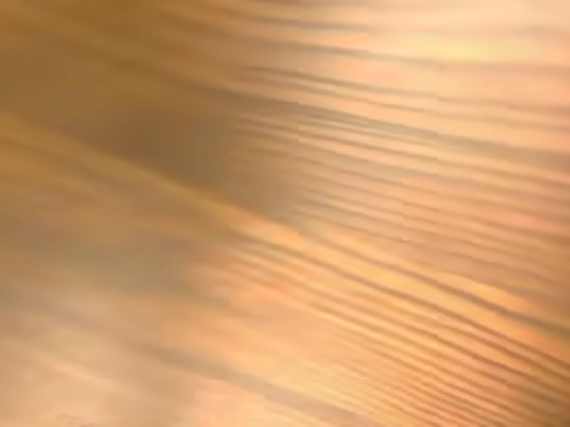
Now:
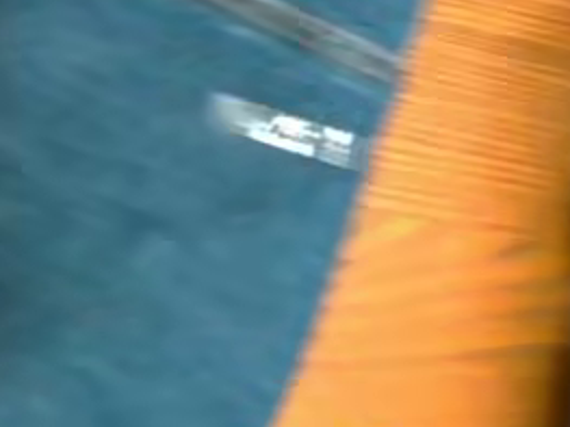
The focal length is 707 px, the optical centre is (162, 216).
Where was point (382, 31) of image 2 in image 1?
out of view
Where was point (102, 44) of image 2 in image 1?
out of view
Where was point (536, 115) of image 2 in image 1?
out of view
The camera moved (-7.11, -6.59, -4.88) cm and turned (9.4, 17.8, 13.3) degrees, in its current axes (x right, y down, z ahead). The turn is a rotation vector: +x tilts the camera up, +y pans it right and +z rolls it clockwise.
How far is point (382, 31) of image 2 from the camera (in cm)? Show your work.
Match in image 1: out of view, so can't triangulate
Depth ≈ 32.3 cm
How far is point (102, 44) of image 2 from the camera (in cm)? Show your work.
Match in image 1: out of view, so can't triangulate
Depth ≈ 27.8 cm
